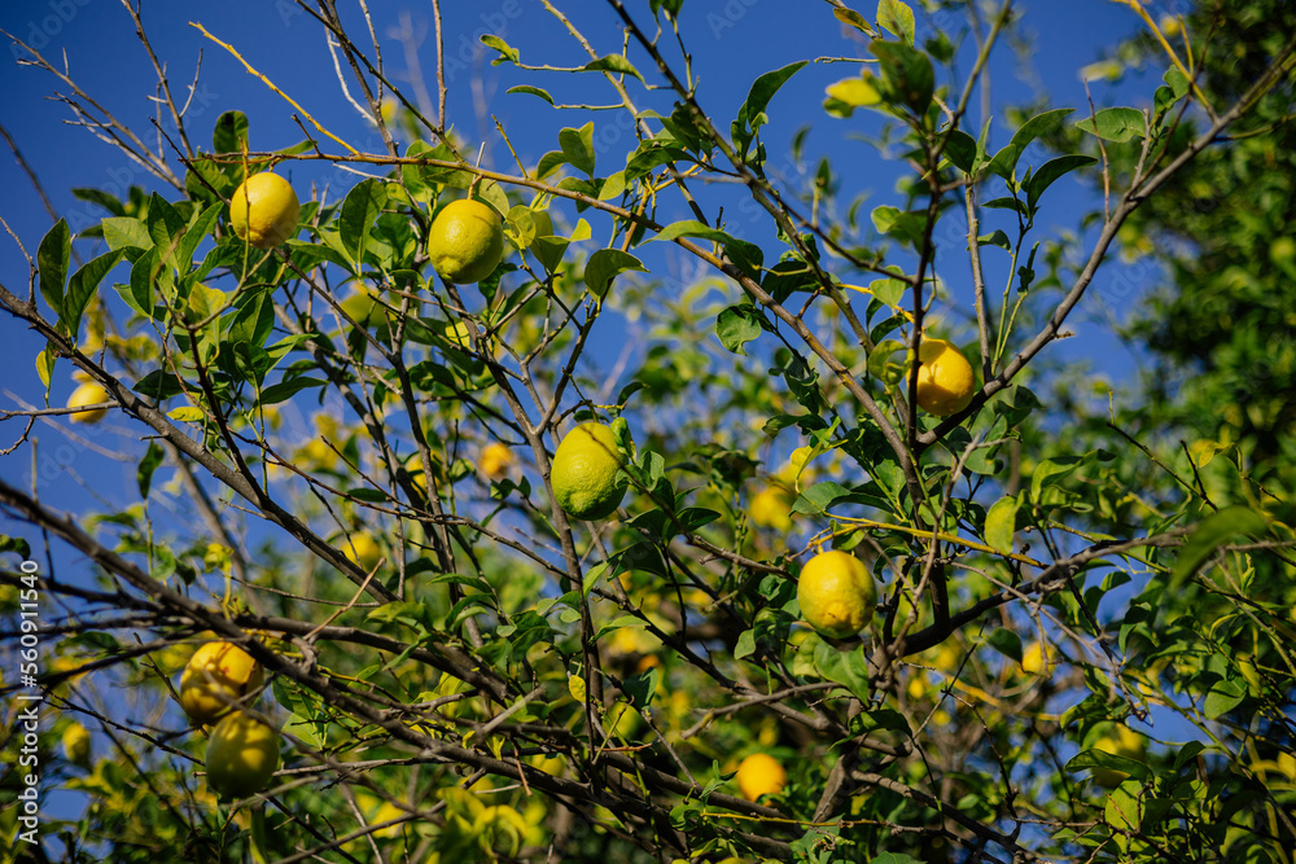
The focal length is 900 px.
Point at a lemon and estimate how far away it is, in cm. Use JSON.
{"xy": [587, 472], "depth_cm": 71.5}
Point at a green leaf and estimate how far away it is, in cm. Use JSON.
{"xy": [55, 264], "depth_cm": 70.4}
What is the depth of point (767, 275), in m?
0.770
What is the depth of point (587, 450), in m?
0.722
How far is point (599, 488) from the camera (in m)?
0.718
